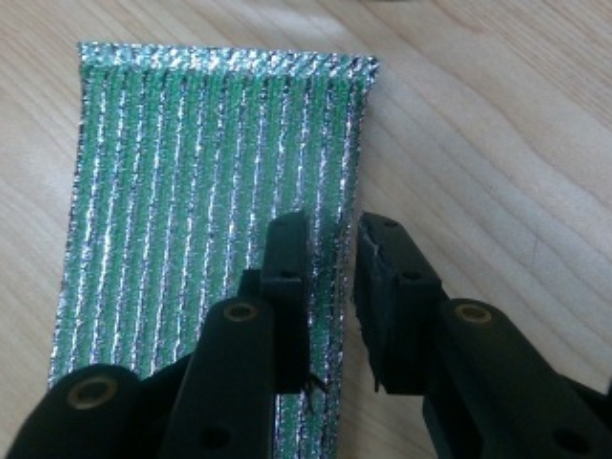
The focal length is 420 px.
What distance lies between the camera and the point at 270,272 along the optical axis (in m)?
0.077

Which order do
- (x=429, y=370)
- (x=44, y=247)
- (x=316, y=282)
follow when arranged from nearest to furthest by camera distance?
1. (x=429, y=370)
2. (x=316, y=282)
3. (x=44, y=247)

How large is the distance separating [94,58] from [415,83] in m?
0.096

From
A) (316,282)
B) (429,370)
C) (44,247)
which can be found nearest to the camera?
(429,370)

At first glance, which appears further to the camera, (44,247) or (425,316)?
(44,247)

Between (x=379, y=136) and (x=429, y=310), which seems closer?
(x=429, y=310)

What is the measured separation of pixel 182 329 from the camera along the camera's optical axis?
11.5 cm

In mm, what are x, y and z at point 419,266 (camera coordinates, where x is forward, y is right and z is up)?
(78, 21, -7)

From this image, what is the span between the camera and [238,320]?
0.069 metres

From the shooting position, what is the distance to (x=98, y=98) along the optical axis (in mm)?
114

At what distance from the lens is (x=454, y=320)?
0.069 meters

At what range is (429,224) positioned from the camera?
13.1cm

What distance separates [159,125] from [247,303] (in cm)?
6.6

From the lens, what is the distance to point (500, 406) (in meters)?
0.052

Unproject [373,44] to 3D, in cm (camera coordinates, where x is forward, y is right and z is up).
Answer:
(13.5, 2.2, 6.0)

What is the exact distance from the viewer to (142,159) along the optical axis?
115 millimetres

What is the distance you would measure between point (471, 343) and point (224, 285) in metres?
0.071

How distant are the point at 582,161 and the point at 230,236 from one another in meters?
0.109

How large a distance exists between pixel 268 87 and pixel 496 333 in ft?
0.275

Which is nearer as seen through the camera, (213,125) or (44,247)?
(213,125)

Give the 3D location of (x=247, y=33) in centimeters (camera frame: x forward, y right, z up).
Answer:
(13.7, -2.0, 6.5)

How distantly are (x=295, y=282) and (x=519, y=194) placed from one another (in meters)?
0.089

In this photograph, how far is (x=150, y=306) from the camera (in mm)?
115
